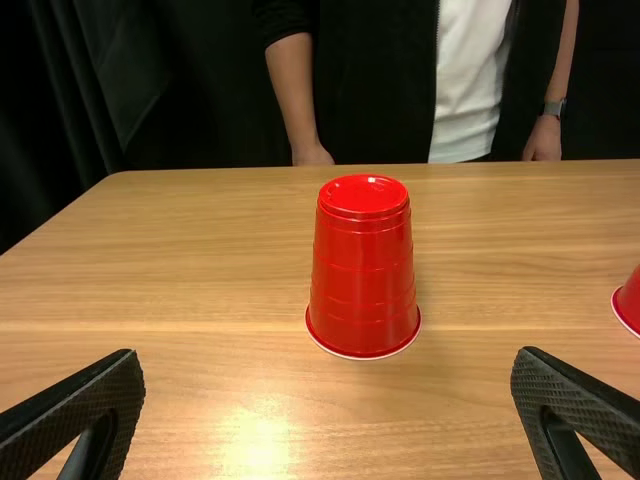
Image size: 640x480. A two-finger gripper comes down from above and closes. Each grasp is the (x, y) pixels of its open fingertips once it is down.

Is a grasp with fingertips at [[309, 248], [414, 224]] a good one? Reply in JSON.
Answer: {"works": true}

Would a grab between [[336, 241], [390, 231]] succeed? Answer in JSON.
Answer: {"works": false, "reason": "too_narrow"}

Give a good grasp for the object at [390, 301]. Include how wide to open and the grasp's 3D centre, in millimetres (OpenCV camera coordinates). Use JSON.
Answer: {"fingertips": [[299, 237], [425, 238]], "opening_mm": 88, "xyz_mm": [27, 0, 276]}

